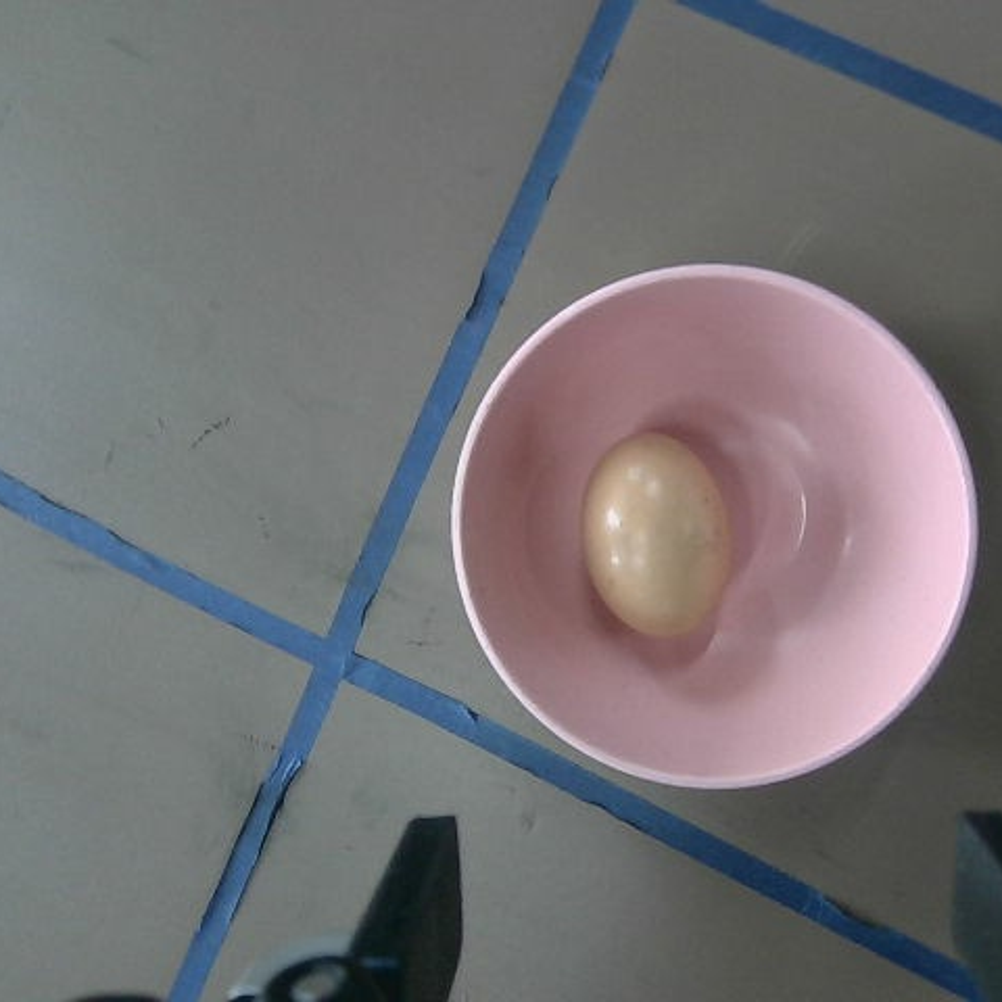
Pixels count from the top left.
Prompt: Would the pink bowl make it through a 2.3 inches-wide passage? Write 1 for yes and 0 for no.
Response: 0

Prompt: Could a parallel gripper set to 1.1 inches close around the egg? Write 1 for yes and 0 for no.
Response: 0

